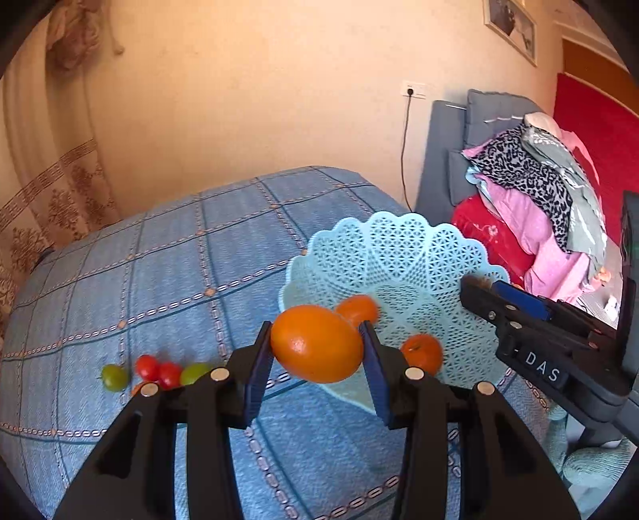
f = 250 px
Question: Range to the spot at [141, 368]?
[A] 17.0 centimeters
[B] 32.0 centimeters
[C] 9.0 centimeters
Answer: A

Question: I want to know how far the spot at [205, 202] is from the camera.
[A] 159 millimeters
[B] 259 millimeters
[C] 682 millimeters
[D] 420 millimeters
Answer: D

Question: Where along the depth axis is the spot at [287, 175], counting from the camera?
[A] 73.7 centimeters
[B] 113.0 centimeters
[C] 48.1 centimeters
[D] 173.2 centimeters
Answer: C

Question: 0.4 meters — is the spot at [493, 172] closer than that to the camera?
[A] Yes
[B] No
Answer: B

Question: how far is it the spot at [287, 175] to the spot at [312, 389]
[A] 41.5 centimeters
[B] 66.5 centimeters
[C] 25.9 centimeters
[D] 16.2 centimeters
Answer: A

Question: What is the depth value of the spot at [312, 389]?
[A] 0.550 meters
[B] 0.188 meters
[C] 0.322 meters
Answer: B

